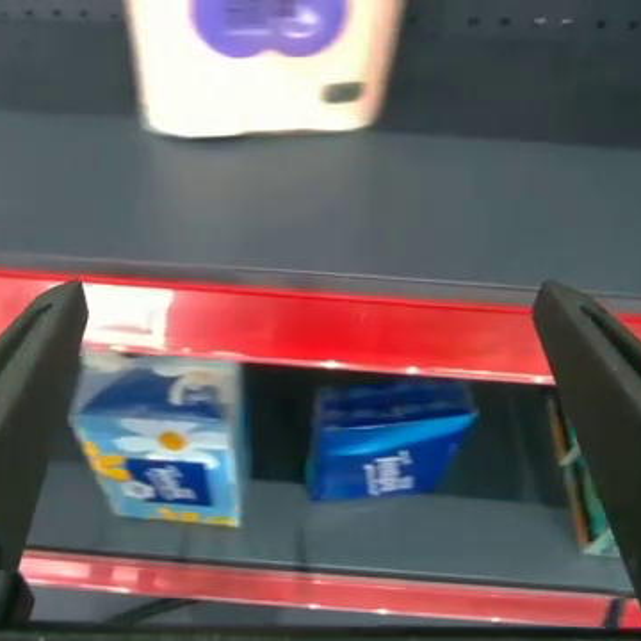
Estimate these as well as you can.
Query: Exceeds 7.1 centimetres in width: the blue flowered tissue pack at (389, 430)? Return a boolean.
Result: True
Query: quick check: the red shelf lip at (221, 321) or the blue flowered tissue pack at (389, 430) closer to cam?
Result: The red shelf lip
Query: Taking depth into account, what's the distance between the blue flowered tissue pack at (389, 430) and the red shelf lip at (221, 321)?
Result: Approx. 30.9 centimetres
